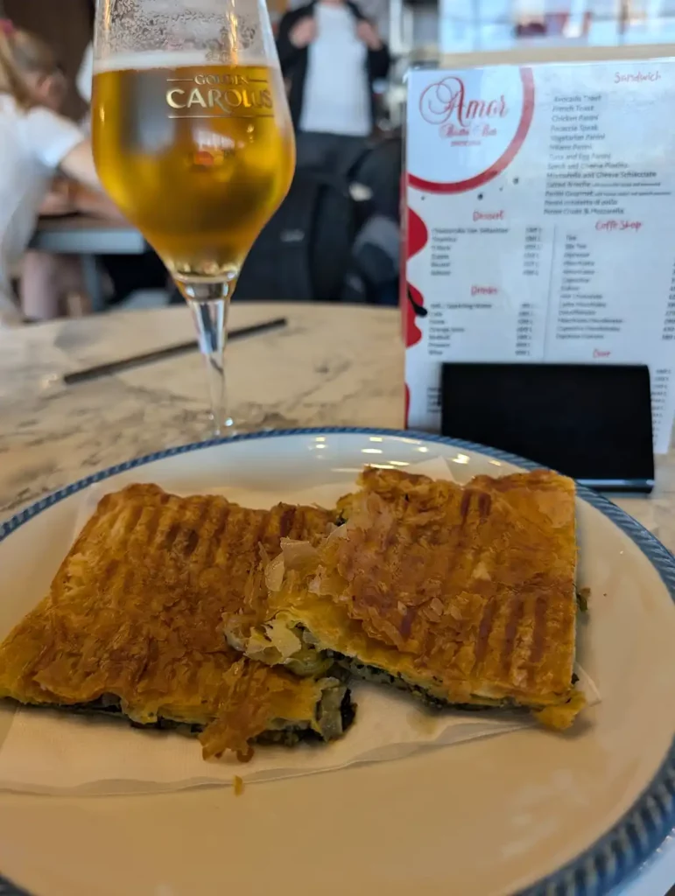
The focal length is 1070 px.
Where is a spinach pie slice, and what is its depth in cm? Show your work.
Location: (434, 592)
Edges: (227, 613), (573, 590)
Apparent span = sqrt((573 - 227)^2 + (613 - 590)^2) = 347 px
True span: about 11.6 cm
Depth = focal length * true span / apparent span = 1070 * 11.6 / 347 = 35.8 cm
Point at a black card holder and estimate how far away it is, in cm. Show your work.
Location: (558, 416)
Edges: (441, 389), (650, 440)
Apparent span = sqrt((650 - 441)^2 + (440 - 389)^2) = 215 px
True span: about 9.3 cm
Depth = focal length * true span / apparent span = 1070 * 9.3 / 215 = 46.3 cm
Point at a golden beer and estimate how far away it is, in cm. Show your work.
Location: (194, 158)
Edges: (146, 59), (239, 268)
Apparent span = sqrt((239 - 146)^2 + (268 - 59)^2) = 229 px
True span: about 9.5 cm
Depth = focal length * true span / apparent span = 1070 * 9.5 / 229 = 44.4 cm
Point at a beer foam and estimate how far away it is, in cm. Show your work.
Location: (170, 60)
Edges: (94, 64), (275, 60)
Apparent span = sqrt((275 - 94)^2 + (64 - 60)^2) = 181 px
True span: about 7.2 cm
Depth = focal length * true span / apparent span = 1070 * 7.2 / 181 = 42.6 cm
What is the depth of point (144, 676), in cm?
34.7
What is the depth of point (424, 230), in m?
0.450
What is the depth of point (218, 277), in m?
0.467
